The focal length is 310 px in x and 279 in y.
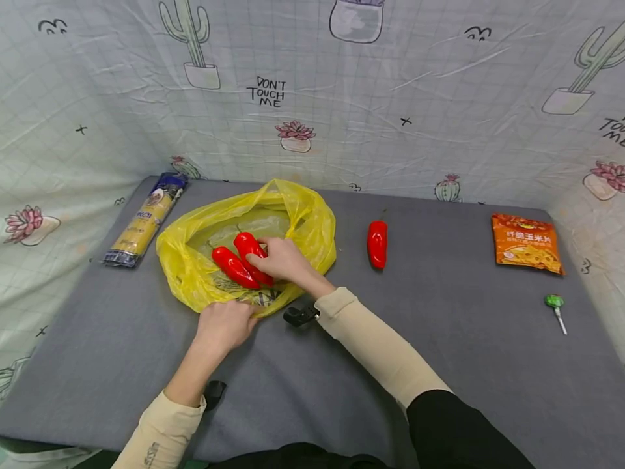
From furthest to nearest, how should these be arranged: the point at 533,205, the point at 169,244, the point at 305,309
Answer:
the point at 533,205 → the point at 169,244 → the point at 305,309

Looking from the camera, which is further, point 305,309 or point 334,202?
point 334,202

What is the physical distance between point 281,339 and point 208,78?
0.53m

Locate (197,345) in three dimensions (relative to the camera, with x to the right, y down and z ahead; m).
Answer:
(-0.158, 0.169, 0.416)

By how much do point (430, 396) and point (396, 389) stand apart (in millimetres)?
47

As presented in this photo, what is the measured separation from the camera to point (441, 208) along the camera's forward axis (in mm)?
767

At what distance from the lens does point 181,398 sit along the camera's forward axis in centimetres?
38.4

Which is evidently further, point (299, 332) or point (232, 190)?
point (232, 190)

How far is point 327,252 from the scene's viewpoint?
0.59m

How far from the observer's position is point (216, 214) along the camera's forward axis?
637mm

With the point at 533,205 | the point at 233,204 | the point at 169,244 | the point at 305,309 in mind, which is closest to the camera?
the point at 305,309

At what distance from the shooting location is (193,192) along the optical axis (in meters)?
0.75

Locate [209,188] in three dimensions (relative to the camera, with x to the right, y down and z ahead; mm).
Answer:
(-262, -130, 773)

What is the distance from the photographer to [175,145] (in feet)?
2.25

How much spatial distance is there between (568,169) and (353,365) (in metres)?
0.62

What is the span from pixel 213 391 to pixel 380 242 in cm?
42.3

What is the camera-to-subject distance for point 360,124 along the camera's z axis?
0.61 meters

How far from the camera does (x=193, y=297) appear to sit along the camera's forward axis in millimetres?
530

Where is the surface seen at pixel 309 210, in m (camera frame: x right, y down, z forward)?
(-0.007, -0.060, 0.676)

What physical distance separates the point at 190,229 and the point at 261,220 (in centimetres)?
16.8

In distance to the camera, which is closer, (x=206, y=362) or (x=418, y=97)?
(x=206, y=362)

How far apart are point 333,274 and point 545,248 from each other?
45.4 centimetres

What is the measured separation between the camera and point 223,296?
575mm
